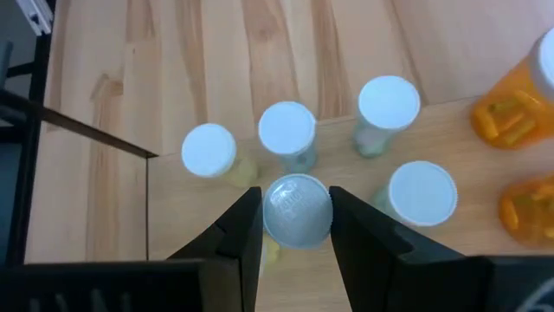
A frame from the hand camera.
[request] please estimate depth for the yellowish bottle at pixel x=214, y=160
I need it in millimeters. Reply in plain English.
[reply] Relative to the camera, the yellowish bottle at pixel x=214, y=160 sits at a depth of 133 millimeters.
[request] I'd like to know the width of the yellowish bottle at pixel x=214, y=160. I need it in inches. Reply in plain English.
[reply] The real width of the yellowish bottle at pixel x=214, y=160 is roughly 0.9 inches.
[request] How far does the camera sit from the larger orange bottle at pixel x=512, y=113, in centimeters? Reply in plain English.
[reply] Measured from the camera, the larger orange bottle at pixel x=512, y=113 is 14.4 centimeters away.
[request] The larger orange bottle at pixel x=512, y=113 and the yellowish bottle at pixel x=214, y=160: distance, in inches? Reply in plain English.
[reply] As the crow flies, the larger orange bottle at pixel x=512, y=113 to the yellowish bottle at pixel x=214, y=160 is 6.0 inches.
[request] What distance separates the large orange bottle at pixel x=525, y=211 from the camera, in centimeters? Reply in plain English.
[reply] Looking through the camera, the large orange bottle at pixel x=525, y=211 is about 14.9 centimeters away.
